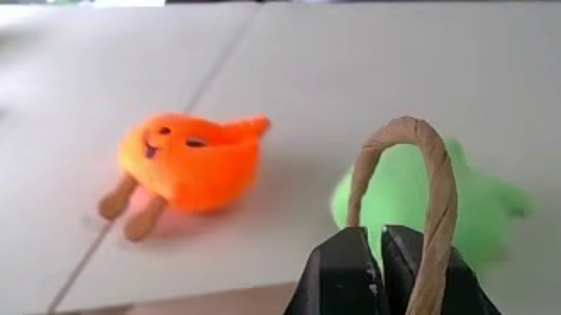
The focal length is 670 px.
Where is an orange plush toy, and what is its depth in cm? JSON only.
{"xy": [195, 165], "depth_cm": 38.2}
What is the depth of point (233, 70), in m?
0.58
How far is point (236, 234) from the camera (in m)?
0.39
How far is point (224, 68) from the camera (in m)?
0.59
